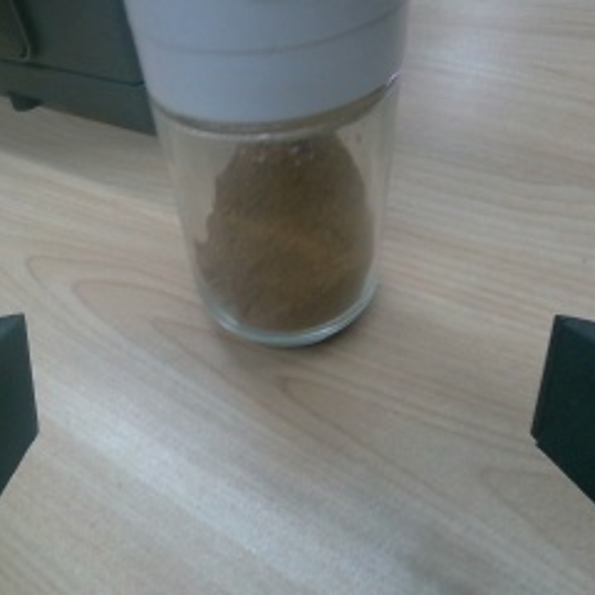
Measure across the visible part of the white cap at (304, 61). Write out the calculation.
Physical span ≈ 5.0 cm
Opposite edges: (142, 61), (400, 61)
Span in pixels = 400 - 142 = 258 px
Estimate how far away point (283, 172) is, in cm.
11.1
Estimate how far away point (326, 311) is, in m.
0.147
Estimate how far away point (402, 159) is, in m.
0.221
